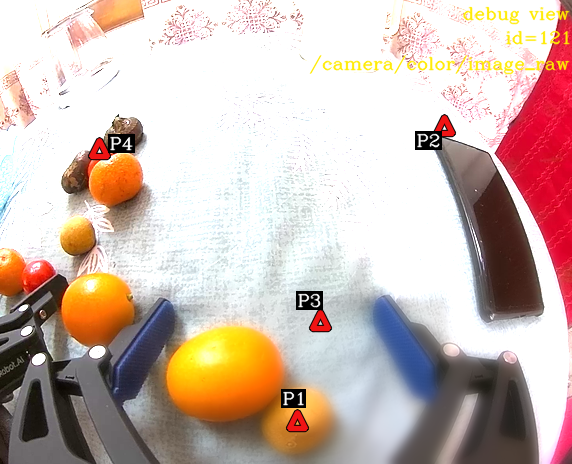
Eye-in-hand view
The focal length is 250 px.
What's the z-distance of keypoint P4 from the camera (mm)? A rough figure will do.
around 185 mm
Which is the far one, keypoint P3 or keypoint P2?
keypoint P2
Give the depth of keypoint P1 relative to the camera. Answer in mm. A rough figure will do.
around 67 mm
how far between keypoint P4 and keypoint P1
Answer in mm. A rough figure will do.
around 272 mm
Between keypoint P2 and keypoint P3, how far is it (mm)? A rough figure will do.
around 243 mm
